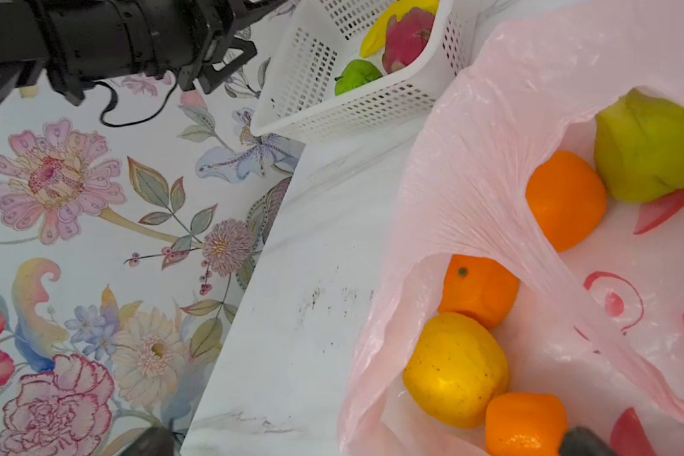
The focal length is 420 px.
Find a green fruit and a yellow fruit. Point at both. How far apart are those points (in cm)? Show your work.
Green fruit: pixel (652, 139), depth ≈ 28.4 cm
Yellow fruit: pixel (455, 376), depth ≈ 30.3 cm
Offset in the image plane ≈ 20.1 cm
Depth offset = 30.3 - 28.4 = 1.9 cm
Distance = √(offset in the image plane² + depth offset²) = √(20.1² + 1.9²) = 20.2 cm
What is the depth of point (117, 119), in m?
0.61
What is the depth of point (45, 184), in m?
0.56
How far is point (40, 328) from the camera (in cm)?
56.6
